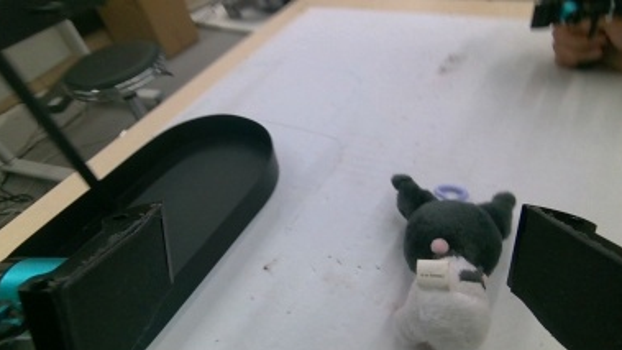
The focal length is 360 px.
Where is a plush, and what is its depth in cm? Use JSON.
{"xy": [457, 230], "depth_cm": 22.3}
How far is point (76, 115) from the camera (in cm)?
191.9
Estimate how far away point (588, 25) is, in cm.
34.6
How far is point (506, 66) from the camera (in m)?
0.42
